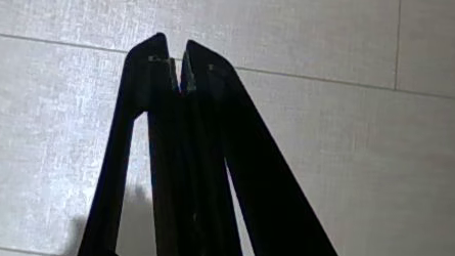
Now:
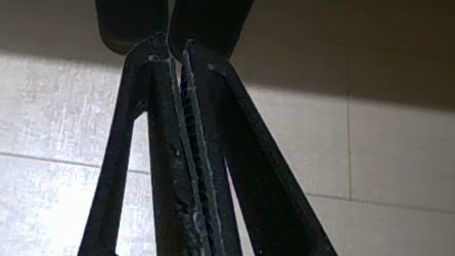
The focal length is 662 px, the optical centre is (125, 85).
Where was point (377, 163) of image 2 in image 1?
[430, 48]
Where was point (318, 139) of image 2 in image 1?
[364, 20]
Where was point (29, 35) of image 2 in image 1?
out of view
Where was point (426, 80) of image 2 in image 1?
out of view
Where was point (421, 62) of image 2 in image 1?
out of view
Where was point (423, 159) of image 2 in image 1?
out of view
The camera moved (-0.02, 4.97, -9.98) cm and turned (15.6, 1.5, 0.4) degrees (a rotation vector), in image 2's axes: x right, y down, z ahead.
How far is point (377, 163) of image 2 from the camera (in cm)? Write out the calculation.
Same point in image 1: (430, 48)
Lens distortion: small
Corrected for the turn = (430, 48) rotated by (-15.6, -1.5, -0.4) degrees = (416, 228)
Parallax in y = 228 - 163 = 65 px
Pixels from centre = 228 - 85 = 143 px
Depth = (focal length · move down - pixels from centre · move ahead) / parallax = (662 · 4.97 - 143 · (-9.98)) / 65 = (3290.14 - (-1427.14)) / 65 = 4717.28 / 65 = 72.6 cm
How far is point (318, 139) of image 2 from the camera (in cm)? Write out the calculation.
Same point in image 1: (364, 20)
Lens distortion: small
Corrected for the turn = (364, 20) rotated by (-15.6, -1.5, -0.4) degrees = (347, 200)
Parallax in y = 200 - 139 = 61 px
Pixels from centre = 200 - 85 = 115 px
Depth = (focal length · move down - pixels from centre · move ahead) / parallax = (662 · 4.97 - 115 · (-9.98)) / 61 = (3290.14 - (-1147.7)) / 61 = 4437.84 / 61 = 72.8 cm
